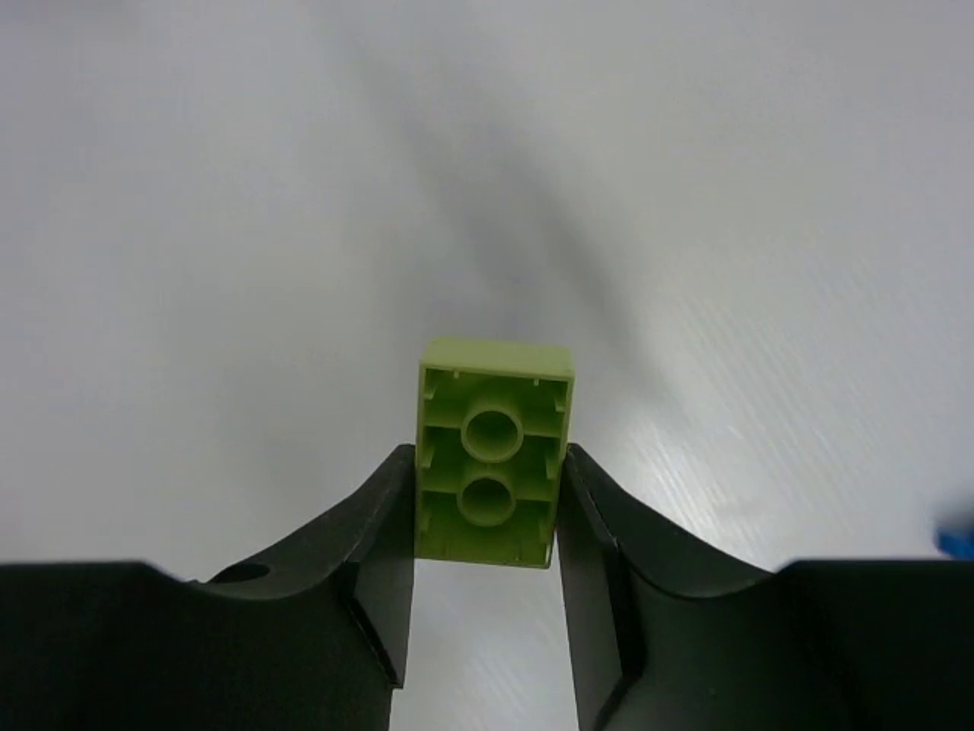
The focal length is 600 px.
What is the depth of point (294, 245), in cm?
27.7
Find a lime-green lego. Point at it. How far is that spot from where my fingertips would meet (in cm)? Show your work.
Where the fingertips would meet: pixel (486, 460), depth ≈ 14.9 cm
Lime-green lego: pixel (495, 399), depth ≈ 12.1 cm
Ahead = object depth - fingertip depth = 12.1 - 14.9 = -2.8 cm
Right of the fingertips ≈ 0.2 cm
Down from the fingertips ≈ -1.6 cm
Total distance = √(ahead² + right² + down²) = √((-2.8)² + 0.2² + (-1.6)²) = 3.2 cm
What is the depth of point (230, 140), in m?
0.277
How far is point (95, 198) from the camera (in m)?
0.288
